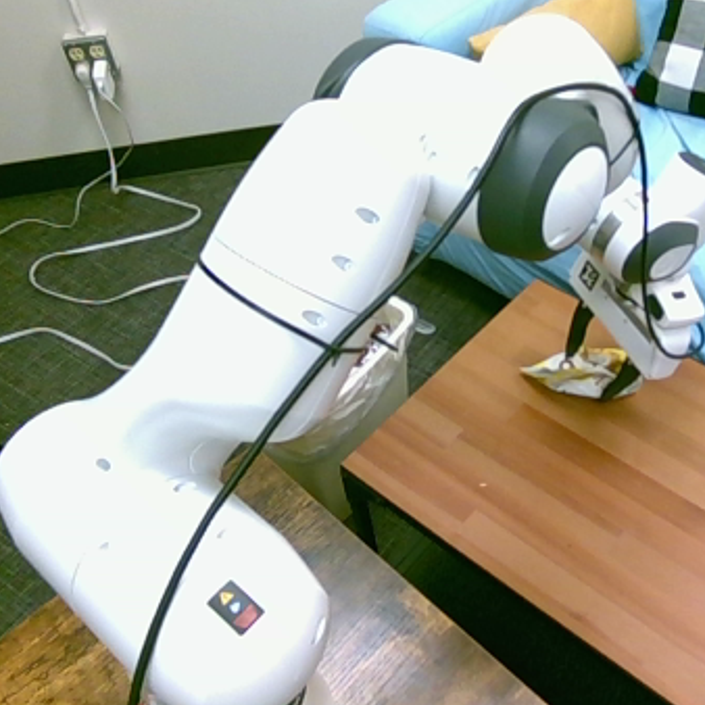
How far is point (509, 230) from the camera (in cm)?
49.0
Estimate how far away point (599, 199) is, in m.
0.50
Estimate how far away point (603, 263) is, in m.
0.88
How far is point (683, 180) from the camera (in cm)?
87.8
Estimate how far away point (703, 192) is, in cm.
87.8
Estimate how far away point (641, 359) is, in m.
1.00
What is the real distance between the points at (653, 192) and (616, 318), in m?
0.21
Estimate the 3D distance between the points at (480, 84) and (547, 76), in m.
0.07
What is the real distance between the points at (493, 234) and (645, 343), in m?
0.54
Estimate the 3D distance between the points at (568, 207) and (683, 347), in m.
0.54
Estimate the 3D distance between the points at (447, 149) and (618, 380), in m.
0.62
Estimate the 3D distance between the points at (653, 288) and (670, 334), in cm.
5.8
